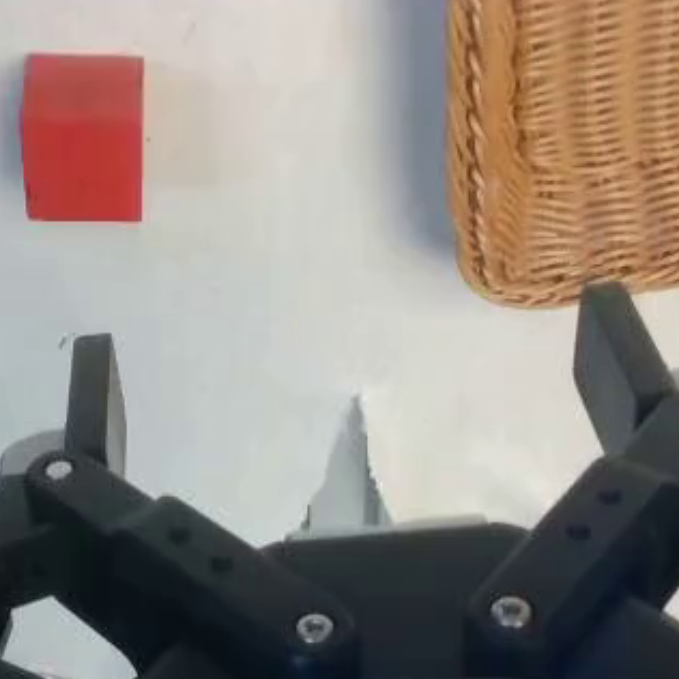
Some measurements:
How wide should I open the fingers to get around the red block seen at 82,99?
Roughly 4.8 cm.
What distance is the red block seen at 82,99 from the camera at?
It's about 52.8 cm away.
